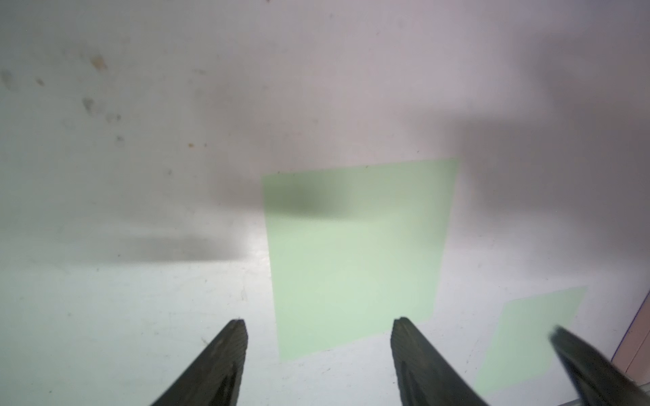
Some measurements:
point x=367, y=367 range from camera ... 17.7 cm.
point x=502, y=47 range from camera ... 12.2 cm.
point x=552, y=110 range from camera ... 14.6 cm.
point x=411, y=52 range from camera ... 10.9 cm.
